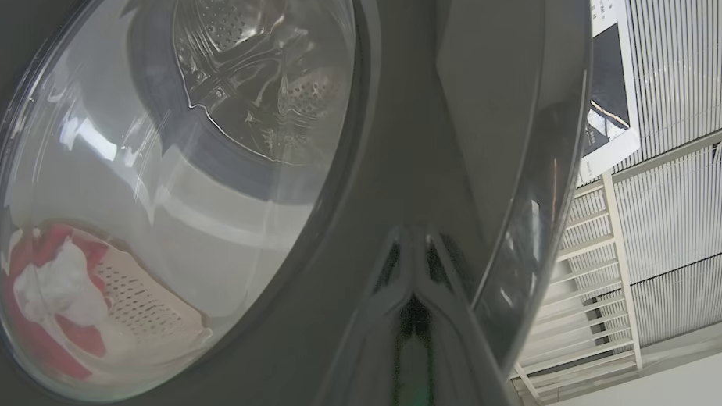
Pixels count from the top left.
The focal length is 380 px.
Checking: how far is the point at column 570, row 379 from my camera right now? Report lengths in meters. Number only. 2.43
Please tell me the depth of the point at column 638, row 311 as seen from the camera. Report lengths in meters. Number only. 2.13
Give me the direct distance from the point at column 683, row 337 to the point at column 698, row 179. Report lengths in meters. Number only. 1.37
Of the point at column 677, row 272 and the point at column 694, row 5, which sits deeper in the scene? point at column 677, row 272
